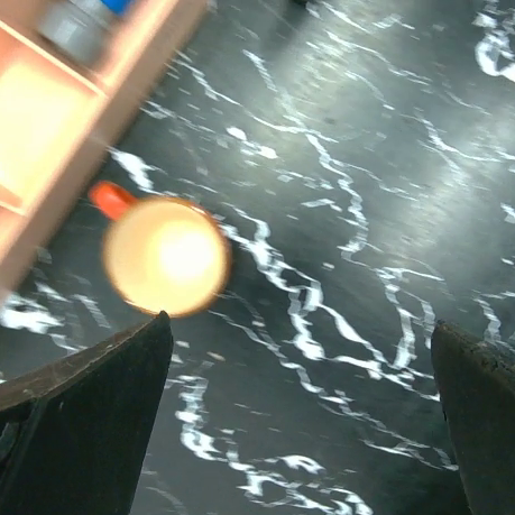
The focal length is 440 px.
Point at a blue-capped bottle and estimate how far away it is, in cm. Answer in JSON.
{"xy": [76, 25], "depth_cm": 23.2}
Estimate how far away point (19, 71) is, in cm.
24.0
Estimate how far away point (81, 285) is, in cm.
29.0
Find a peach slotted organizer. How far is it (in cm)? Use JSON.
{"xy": [38, 118], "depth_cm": 24.6}
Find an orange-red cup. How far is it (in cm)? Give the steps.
Position in the image: (166, 249)
Endpoints: (103, 241), (229, 271)
Size in pixels = sqrt((229 - 103)^2 + (271 - 241)^2) = 130 px
Real size ≈ 6.7 cm
Depth = focal length * real size / size in pixels = 440 * 6.7 / 130 = 22.7 cm
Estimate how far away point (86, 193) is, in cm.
27.9
